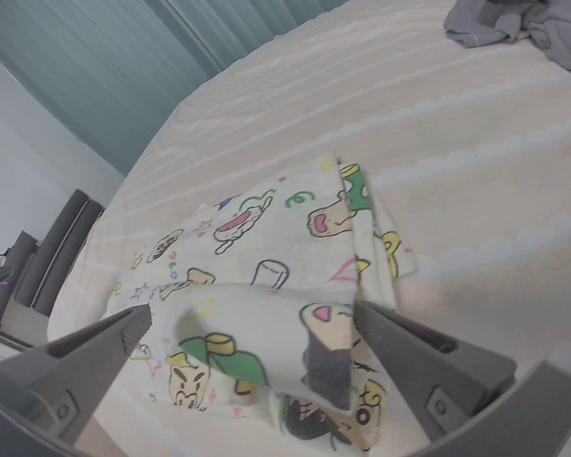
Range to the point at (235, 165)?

Approximately 11.9 inches.

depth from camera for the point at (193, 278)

Approximately 6.3 inches.

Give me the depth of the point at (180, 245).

About 7.0 inches.

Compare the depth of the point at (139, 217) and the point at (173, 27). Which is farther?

I think the point at (173, 27).

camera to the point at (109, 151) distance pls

That's 62.6 inches.

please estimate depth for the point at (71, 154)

52.2 inches or so.

